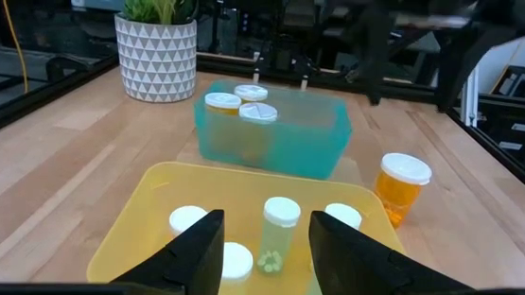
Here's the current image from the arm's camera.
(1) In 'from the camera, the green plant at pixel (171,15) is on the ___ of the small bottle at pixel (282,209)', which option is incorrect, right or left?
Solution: right
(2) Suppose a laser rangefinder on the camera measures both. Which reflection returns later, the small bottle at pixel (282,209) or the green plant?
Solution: the green plant
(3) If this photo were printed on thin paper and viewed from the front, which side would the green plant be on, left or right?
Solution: left
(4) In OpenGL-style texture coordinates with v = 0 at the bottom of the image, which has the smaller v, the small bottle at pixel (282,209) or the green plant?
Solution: the small bottle
